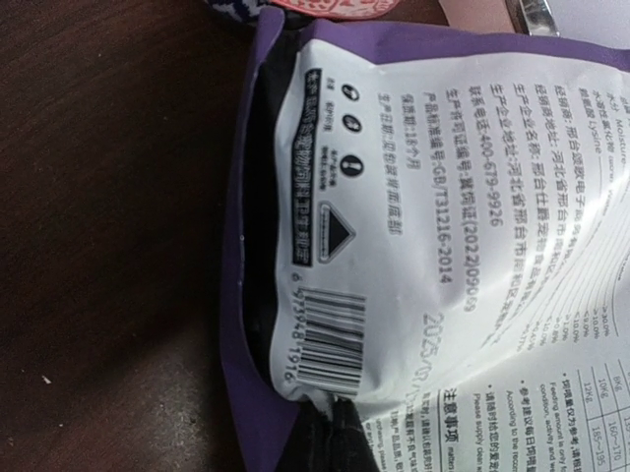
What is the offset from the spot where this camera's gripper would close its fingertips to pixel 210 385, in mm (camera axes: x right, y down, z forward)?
(-51, 9, 39)

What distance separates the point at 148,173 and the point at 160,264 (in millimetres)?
37

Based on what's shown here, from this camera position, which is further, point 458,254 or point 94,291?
point 94,291

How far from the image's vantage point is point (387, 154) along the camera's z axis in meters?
0.071

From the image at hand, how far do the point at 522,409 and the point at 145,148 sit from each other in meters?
0.169

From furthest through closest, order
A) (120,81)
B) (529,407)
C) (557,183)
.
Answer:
(120,81)
(529,407)
(557,183)

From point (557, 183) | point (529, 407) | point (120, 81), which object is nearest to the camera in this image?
point (557, 183)

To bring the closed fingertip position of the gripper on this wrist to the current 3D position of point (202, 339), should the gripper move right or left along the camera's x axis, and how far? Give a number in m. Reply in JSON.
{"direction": "left", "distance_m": 0.053}

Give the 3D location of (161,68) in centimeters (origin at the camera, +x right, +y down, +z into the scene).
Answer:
(-7.0, -7.6, 11.7)

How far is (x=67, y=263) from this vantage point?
3.94 inches

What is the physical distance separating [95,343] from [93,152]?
75 millimetres

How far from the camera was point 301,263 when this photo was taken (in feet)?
0.242

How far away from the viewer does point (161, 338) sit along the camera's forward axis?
121mm

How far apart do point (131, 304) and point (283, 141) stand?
9.1 centimetres

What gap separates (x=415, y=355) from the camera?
7.1 centimetres

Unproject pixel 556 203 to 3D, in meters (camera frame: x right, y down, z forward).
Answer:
(0.052, -0.010, 0.061)

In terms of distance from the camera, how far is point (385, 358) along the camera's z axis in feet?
0.234

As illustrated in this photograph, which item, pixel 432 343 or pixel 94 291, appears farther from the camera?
pixel 94 291

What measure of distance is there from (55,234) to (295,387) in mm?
104

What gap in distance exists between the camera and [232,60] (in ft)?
0.440

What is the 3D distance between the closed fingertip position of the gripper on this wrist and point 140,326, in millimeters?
81

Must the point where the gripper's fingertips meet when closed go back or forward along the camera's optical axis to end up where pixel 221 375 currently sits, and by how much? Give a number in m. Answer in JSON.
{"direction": "forward", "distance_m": 0.042}

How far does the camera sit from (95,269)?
0.350 feet

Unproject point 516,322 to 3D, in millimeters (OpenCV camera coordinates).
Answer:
(50, 20, 75)

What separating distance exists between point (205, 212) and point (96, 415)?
0.327 ft

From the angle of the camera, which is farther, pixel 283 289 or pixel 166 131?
pixel 166 131

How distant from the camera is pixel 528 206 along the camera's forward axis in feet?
0.205
